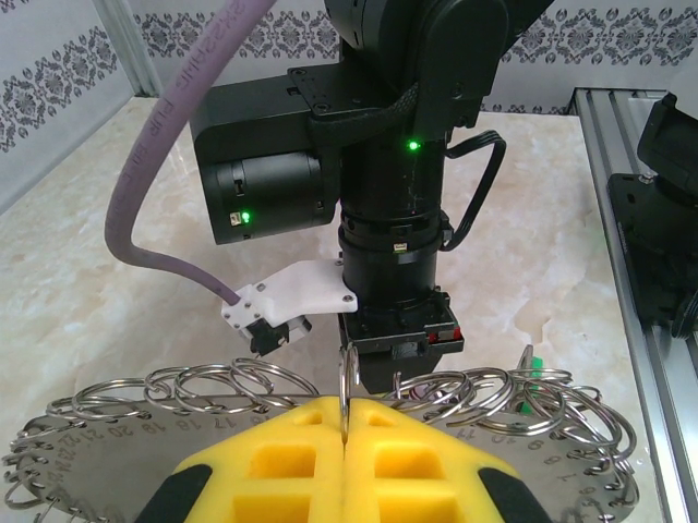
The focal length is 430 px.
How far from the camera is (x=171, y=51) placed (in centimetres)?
74.6

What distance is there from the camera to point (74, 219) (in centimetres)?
52.0

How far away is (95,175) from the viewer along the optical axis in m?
0.580

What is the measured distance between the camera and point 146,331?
396 millimetres

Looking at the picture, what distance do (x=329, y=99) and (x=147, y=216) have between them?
0.401 m

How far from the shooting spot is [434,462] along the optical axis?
6.9 centimetres

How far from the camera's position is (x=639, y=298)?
0.366 meters

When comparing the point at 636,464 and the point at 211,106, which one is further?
the point at 636,464

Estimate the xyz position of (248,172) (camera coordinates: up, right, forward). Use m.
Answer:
(0.040, -0.040, 0.183)

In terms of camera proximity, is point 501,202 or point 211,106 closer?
point 211,106

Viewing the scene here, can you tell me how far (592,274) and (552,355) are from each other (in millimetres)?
103

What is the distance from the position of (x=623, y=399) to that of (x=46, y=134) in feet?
2.552

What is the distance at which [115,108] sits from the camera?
28.95 inches

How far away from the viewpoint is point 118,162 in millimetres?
599

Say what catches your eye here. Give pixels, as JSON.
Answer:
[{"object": "keyring", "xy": [145, 399]}]

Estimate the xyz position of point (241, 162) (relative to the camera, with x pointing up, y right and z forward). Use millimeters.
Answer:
(44, -43, 183)

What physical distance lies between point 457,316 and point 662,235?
0.197 m
